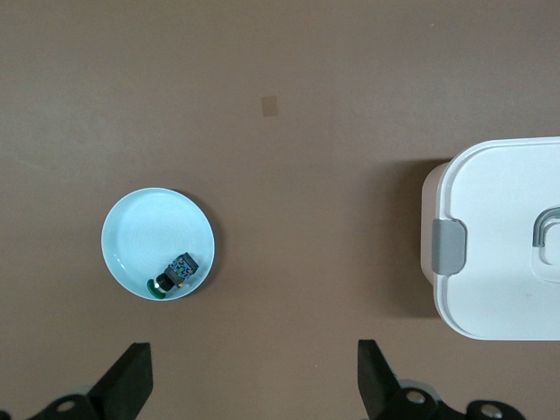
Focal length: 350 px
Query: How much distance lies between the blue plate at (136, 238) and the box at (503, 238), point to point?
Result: 52.1 centimetres
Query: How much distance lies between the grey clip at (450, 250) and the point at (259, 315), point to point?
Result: 32.1 centimetres
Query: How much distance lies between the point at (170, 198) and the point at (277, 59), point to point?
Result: 27.3 centimetres
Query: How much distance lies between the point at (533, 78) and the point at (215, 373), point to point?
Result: 68.7 centimetres
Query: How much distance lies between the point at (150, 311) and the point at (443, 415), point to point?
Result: 57.1 centimetres
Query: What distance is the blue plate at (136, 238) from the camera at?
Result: 57.3 centimetres
